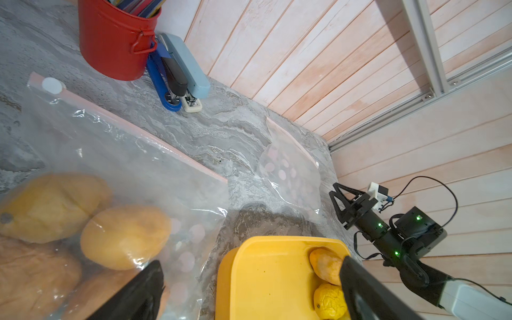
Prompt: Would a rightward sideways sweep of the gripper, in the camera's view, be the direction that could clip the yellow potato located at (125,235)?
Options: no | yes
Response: no

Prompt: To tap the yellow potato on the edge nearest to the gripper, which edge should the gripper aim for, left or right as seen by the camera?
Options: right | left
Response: right

